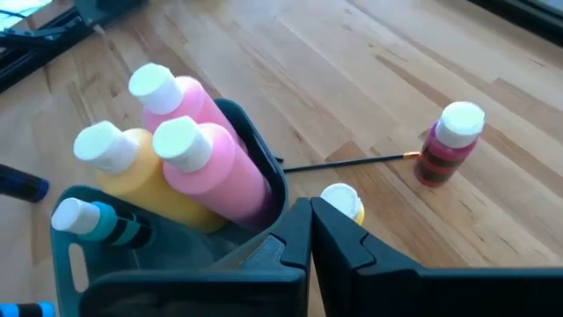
A gripper closing on the smooth plastic bottle @ x=212, y=172 needs an opening of about 4.5 centimeters.
The z-distance from the camera to the yellow bottle @ x=116, y=150 is 16.9 centimeters.
